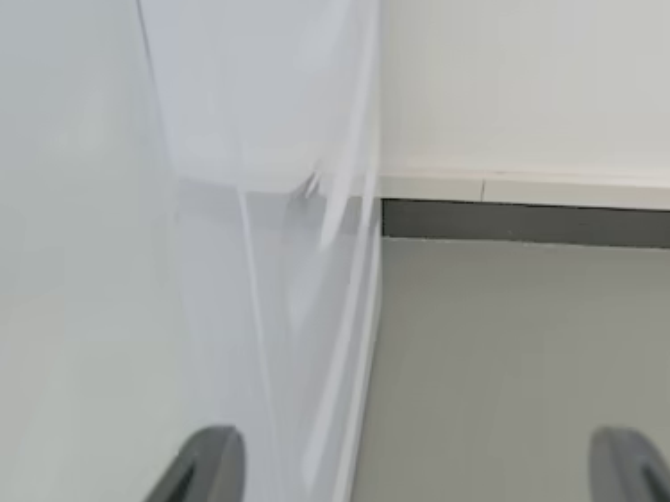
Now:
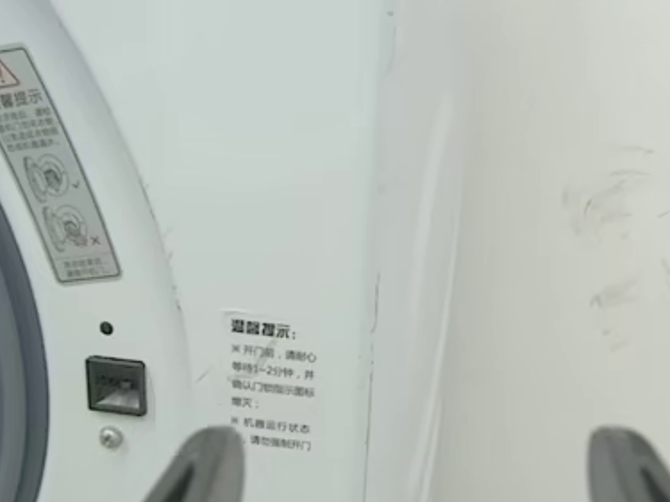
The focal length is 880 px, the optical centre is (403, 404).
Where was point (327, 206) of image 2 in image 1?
out of view
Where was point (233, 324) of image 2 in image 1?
out of view
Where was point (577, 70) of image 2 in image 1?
out of view
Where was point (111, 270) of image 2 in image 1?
out of view
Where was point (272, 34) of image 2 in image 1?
out of view
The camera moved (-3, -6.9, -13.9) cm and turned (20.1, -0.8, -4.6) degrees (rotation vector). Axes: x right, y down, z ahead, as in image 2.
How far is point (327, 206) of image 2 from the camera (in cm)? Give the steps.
Match in image 1: out of view, so can't triangulate
Estimated depth: about 27.9 cm
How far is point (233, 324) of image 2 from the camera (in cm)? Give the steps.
Match in image 1: out of view, so can't triangulate
Estimated depth: about 29.9 cm
